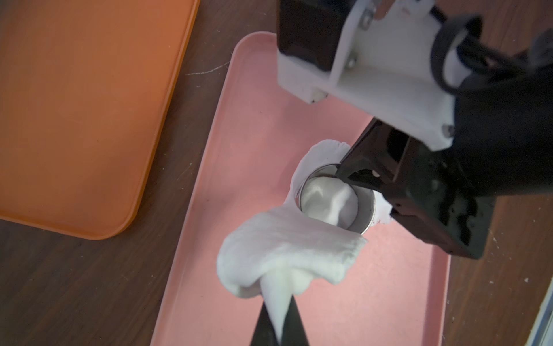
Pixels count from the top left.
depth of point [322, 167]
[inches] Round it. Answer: 8 inches
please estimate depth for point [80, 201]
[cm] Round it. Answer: 20 centimetres
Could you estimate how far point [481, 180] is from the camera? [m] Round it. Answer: 0.09 metres
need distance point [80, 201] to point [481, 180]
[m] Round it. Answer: 0.32 metres
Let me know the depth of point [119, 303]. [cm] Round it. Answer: 19 centimetres
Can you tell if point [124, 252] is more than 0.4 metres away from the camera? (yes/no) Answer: No
